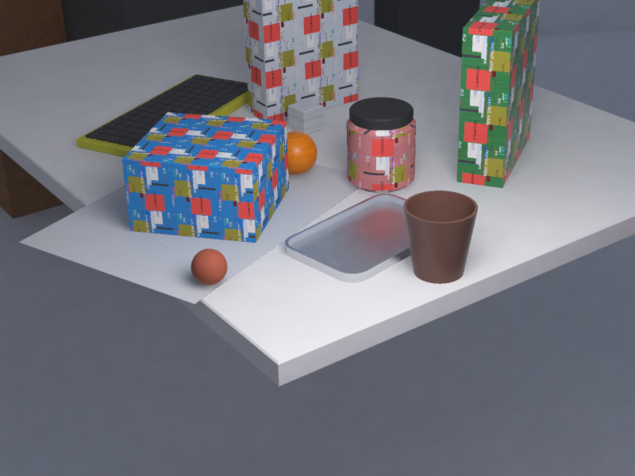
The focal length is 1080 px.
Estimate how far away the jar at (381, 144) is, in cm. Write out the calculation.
Real span ≈ 12.4 cm
Opposite edges: (381, 97), (381, 192)
Apparent span = 192 - 97 = 95 px
Distance = focal length · real span / apparent span = 1080 · 12.4 / 95 = 141.0 cm
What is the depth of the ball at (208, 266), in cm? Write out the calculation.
Real span ≈ 3.9 cm
Opposite edges: (196, 279), (221, 254)
Apparent span = √((221 - 196)² + (279 - 254)²) = 35 px
Distance = focal length · real span / apparent span = 1080 · 3.9 / 35 = 120.3 cm
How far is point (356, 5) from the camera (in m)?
1.611
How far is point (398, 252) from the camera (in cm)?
122.4
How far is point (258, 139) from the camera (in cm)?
130.7
